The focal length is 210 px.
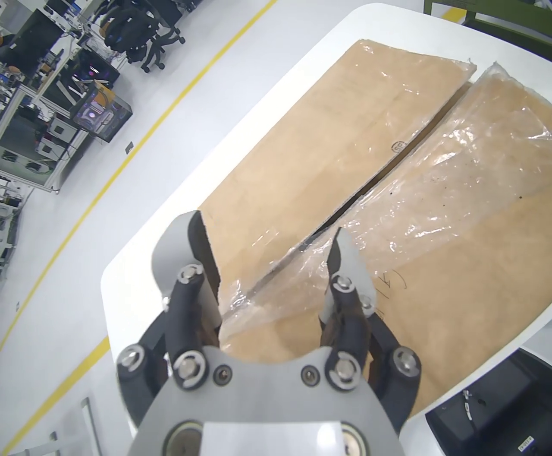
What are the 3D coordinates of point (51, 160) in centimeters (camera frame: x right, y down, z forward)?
(-275.2, -88.6, 241.4)

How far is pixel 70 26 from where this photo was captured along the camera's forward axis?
9.598 ft

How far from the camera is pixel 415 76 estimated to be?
161 millimetres

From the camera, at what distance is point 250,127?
0.469 metres

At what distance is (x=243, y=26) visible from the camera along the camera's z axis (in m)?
1.795

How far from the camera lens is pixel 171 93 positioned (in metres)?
1.981

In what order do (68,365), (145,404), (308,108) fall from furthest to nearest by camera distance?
(68,365) → (308,108) → (145,404)

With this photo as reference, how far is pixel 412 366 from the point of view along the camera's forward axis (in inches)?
2.78

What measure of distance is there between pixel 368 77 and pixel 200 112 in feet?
5.987

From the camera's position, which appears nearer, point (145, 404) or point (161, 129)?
point (145, 404)

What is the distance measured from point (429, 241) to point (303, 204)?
0.095m

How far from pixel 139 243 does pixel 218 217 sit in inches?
16.91

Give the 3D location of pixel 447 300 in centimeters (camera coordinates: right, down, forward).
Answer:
(11.0, 4.3, 12.0)

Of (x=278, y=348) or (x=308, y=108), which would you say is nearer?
(x=278, y=348)

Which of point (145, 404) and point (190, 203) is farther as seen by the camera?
point (190, 203)

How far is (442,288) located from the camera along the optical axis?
123 millimetres

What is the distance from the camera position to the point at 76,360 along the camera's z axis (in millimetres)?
1533

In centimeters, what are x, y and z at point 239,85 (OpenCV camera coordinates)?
(-22.6, -111.7, 155.6)

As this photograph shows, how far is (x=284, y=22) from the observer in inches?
61.35

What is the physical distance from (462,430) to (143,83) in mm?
3587

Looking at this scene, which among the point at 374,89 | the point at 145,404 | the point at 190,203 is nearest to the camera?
the point at 145,404

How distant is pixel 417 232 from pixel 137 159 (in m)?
2.319

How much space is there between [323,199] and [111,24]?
345.2 centimetres
